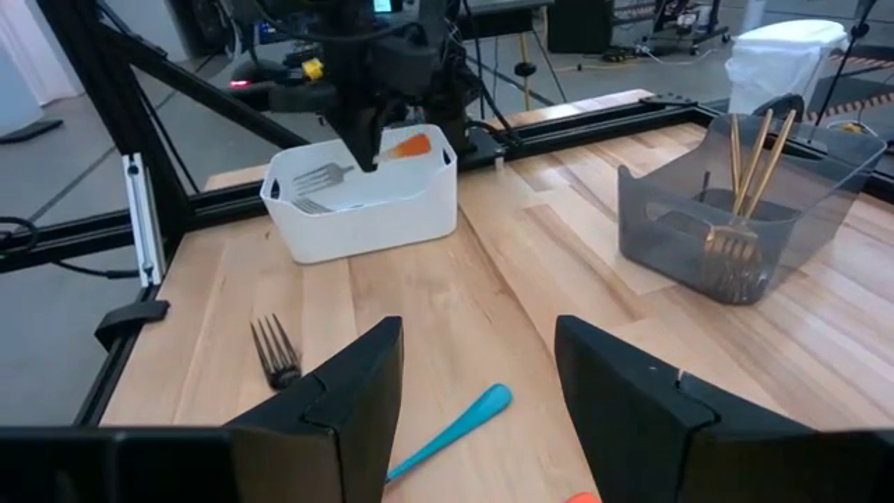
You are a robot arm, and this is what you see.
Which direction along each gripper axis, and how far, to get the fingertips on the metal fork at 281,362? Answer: left by 13.7cm; down by 14.7cm; forward by 20.4cm
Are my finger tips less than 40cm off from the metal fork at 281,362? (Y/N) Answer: Y
